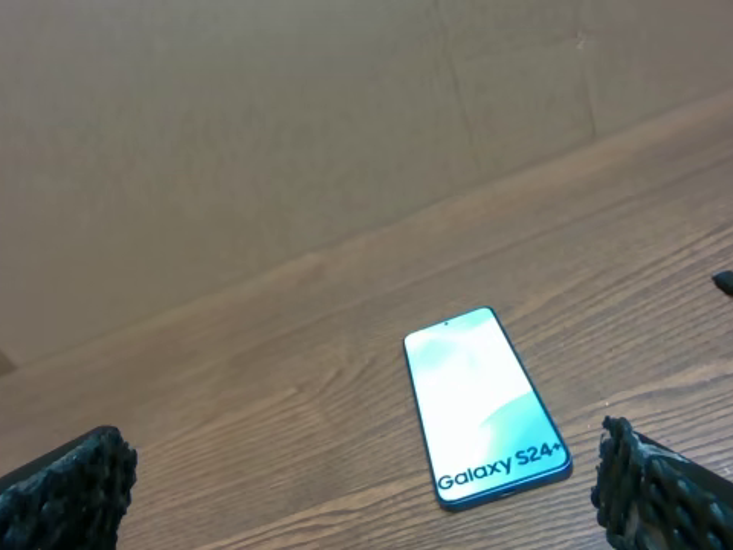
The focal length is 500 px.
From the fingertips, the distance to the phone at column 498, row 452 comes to 208 mm.
